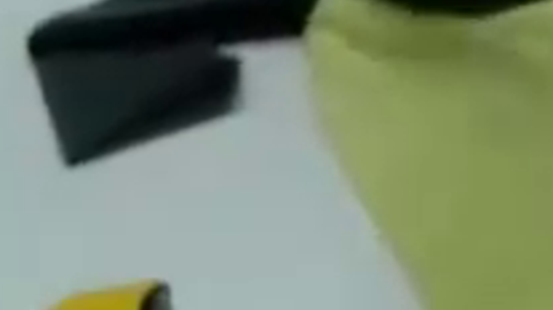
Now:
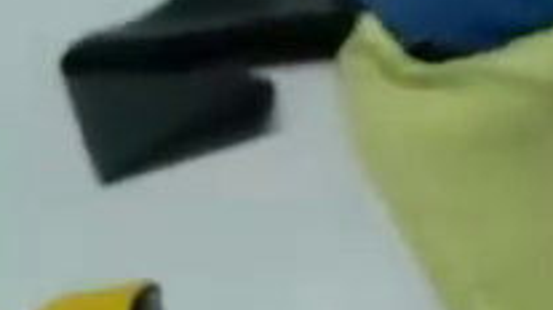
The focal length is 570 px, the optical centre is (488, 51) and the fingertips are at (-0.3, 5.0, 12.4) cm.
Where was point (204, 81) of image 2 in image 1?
[169, 59]
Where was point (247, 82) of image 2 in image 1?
[213, 60]
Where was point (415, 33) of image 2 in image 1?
[382, 8]
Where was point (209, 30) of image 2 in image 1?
[175, 9]
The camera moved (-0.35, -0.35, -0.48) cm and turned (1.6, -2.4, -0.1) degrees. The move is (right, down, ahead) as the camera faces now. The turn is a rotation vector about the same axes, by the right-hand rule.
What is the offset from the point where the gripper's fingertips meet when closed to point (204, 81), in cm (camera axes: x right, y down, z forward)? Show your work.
Match in image 1: (169, 59)
Lens distortion: too large to triangulate
Depth by eye ~ 25.9 cm
Right of the camera ~ -14.2 cm
Down from the camera ~ 1.5 cm
Offset = (right, down, depth) - fingertips = (-14.2, 1.5, 25.9) - (-0.3, 5.0, 12.4) = (-13.9, -3.5, 13.5) cm
Between the fingers? no
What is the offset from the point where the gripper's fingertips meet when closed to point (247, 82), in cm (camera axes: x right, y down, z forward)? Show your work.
Match in image 1: (213, 60)
Lens distortion: too large to triangulate
Depth by eye ~ 25.9 cm
Right of the camera ~ -11.7 cm
Down from the camera ~ 1.5 cm
Offset = (right, down, depth) - fingertips = (-11.7, 1.5, 25.9) - (-0.3, 5.0, 12.4) = (-11.4, -3.5, 13.5) cm
Between the fingers? no
